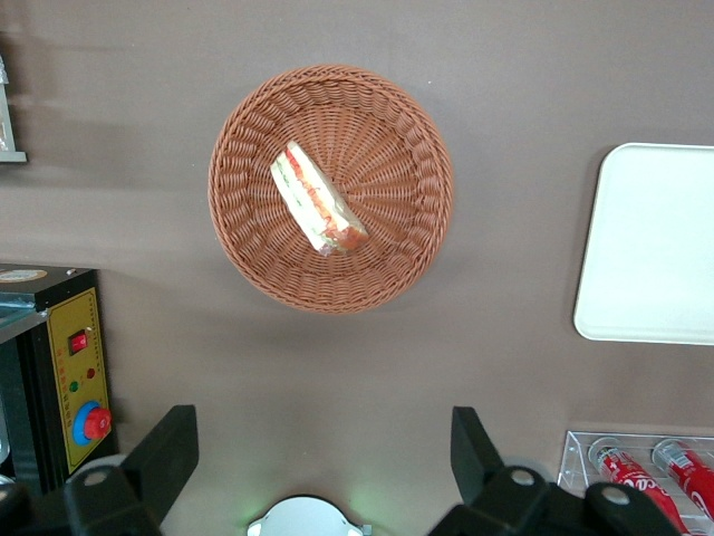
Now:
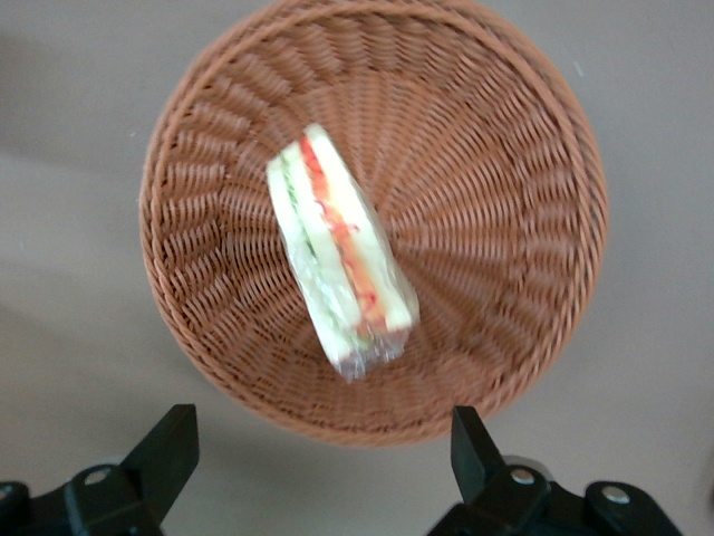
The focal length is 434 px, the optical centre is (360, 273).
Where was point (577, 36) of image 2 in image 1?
[423, 65]
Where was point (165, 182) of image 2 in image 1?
[220, 186]
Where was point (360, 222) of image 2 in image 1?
[320, 185]
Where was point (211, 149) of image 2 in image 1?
[239, 164]
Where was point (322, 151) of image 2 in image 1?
[297, 154]
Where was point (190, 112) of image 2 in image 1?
[227, 147]
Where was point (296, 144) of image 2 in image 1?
[283, 153]
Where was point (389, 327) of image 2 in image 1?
[339, 229]
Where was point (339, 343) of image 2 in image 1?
[318, 241]
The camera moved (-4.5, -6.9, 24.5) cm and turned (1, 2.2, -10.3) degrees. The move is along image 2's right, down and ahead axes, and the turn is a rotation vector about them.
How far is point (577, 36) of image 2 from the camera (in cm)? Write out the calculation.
Match in image 1: (423, 65)
Lens distortion: small
Corrected for the turn = (423, 65) rotated by (-1, -2.2, 10.3) degrees = (441, 88)
Parallax in x = 441 - 577 = -136 px
Pixels from centre = 441 - 360 = 81 px
Depth = (focal length · move right - pixels from centre · move ahead) / parallax = (434 · (-4.5) - 81 · 24.5) / (-136) = (-1953 - 1984.5) / (-136) = -3937.5 / (-136) = 29.0 cm
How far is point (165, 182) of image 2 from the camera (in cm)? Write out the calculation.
Match in image 1: (220, 186)
Lens distortion: small
Corrected for the turn = (220, 186) rotated by (-1, -2.2, 10.3) degrees = (219, 167)
Parallax in x = 219 - 165 = 54 px
Pixels from centre = 219 - 360 = -141 px
Depth = (focal length · move right - pixels from centre · move ahead) / parallax = (434 · (-4.5) - (-141) · 24.5) / 54 = (-1953 - (-3454.5)) / 54 = 1501.5 / 54 = 27.8 cm
